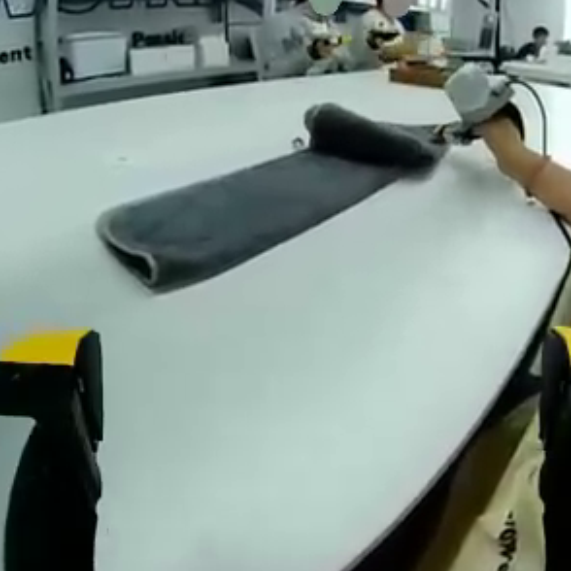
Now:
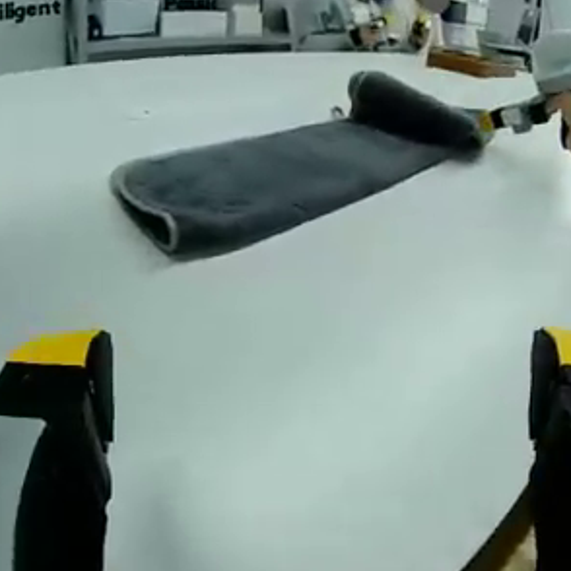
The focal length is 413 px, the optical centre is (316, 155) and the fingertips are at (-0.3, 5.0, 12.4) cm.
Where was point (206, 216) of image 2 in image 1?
[180, 253]
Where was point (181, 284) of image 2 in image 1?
[164, 312]
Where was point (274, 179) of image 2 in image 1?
[239, 214]
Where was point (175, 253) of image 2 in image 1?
[157, 286]
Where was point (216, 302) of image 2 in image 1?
[195, 323]
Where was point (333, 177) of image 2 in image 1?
[291, 208]
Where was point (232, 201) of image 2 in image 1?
[202, 237]
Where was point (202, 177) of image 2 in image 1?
[176, 218]
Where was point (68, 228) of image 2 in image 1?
[62, 271]
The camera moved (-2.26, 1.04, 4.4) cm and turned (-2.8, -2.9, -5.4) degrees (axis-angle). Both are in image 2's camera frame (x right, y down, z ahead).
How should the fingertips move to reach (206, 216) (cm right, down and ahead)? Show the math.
Same point in image 1: (180, 253)
Lens distortion: small
With the camera's turn undone = (180, 253) rotated by (2.8, 2.9, 5.4) degrees = (197, 219)
Parallax in x = 197 - 206 = -9 px, too small to triangulate
Estimated depth: about 28.3 cm
Right of the camera: about -7.8 cm
Down from the camera: about 4.3 cm
From the fingertips = (right, down, depth) - fingertips = (-7.8, 4.3, 28.3) - (-0.3, 5.0, 12.4) = (-7.5, -0.7, 15.9) cm
Would closing now pinch that exact spot? no
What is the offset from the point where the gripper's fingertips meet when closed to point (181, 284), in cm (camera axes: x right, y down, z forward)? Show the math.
Same point in image 1: (164, 312)
Lens distortion: too large to triangulate
Estimated depth: about 23.2 cm
Right of the camera: about -8.2 cm
Down from the camera: about 7.8 cm
From the fingertips = (right, down, depth) - fingertips = (-8.2, 7.8, 23.2) - (-0.3, 5.0, 12.4) = (-7.9, 2.8, 10.8) cm
Would closing now pinch that exact spot? no
